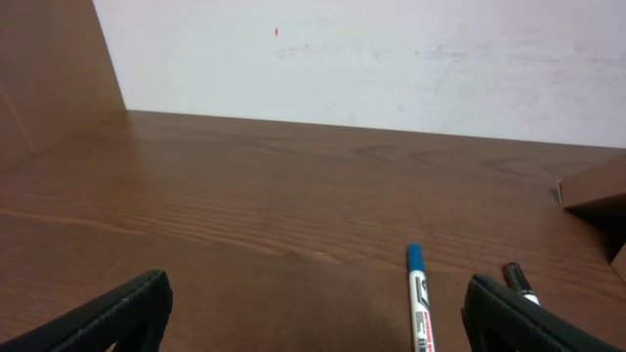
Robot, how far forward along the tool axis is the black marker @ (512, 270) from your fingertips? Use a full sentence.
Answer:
To be level with the black marker @ (512, 270), the gripper must still advance 6.4 in.
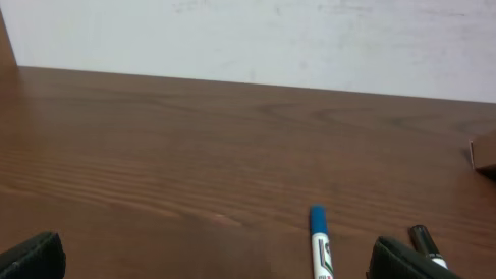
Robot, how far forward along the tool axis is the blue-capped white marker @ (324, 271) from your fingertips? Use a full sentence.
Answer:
To be level with the blue-capped white marker @ (324, 271), the gripper must still advance 4.6 in.
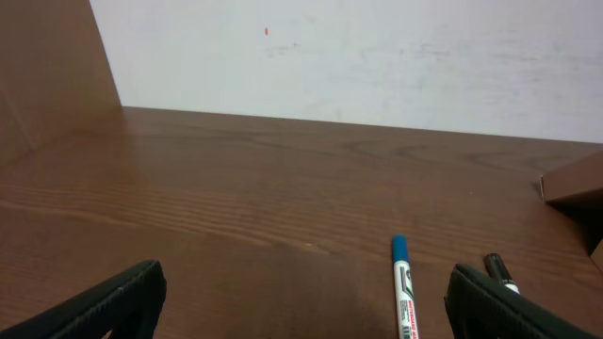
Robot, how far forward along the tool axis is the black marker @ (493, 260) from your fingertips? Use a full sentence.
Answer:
To be level with the black marker @ (493, 260), the gripper must still advance 6.4 in.
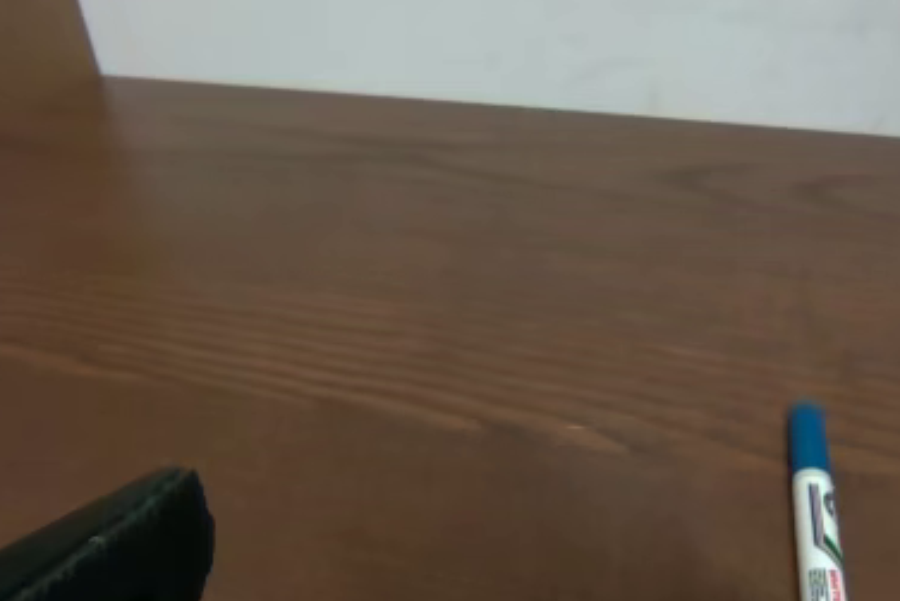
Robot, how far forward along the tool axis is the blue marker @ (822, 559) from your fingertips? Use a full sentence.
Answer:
To be level with the blue marker @ (822, 559), the gripper must still advance 4.6 in.
